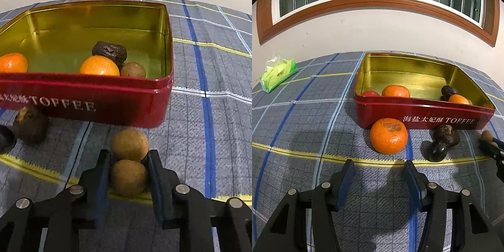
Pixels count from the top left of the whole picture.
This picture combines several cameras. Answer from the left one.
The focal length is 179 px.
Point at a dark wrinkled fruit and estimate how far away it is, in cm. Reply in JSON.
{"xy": [110, 52], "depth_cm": 17.4}
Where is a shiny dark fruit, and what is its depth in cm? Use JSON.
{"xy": [0, 139], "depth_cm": 11.8}
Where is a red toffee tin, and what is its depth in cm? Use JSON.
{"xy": [76, 99], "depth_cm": 13.1}
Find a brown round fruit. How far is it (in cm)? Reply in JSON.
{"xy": [128, 177], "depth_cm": 10.0}
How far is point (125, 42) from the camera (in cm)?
23.7
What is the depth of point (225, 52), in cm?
23.2
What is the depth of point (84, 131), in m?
0.146
